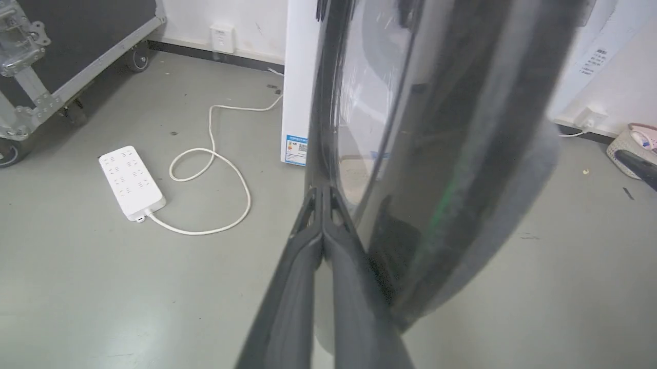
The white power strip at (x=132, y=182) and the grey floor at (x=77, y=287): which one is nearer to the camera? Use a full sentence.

For the white power strip at (x=132, y=182) versus the grey floor at (x=77, y=287), closer to the camera is the grey floor.

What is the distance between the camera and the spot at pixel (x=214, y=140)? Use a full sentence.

In camera coordinates, the spot at pixel (x=214, y=140) has a depth of 82 centimetres.

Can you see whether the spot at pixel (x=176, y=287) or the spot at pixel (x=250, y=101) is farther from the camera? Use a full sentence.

Out of the spot at pixel (x=176, y=287) and the spot at pixel (x=250, y=101), the one further from the camera is the spot at pixel (x=250, y=101).

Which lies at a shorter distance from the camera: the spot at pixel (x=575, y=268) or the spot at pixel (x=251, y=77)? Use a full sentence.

The spot at pixel (x=575, y=268) and the spot at pixel (x=251, y=77) differ in depth, and the closer of them is the spot at pixel (x=575, y=268).

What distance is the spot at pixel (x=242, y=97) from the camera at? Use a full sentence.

Along the camera's viewing axis, the spot at pixel (x=242, y=97) is 99 centimetres out.

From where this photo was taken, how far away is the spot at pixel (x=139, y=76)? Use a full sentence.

From the viewpoint of this photo, the spot at pixel (x=139, y=76) is 99 centimetres away.

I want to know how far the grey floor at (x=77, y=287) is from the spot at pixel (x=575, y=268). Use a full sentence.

The straight-line distance between the grey floor at (x=77, y=287) and the spot at pixel (x=575, y=268) is 129 centimetres.

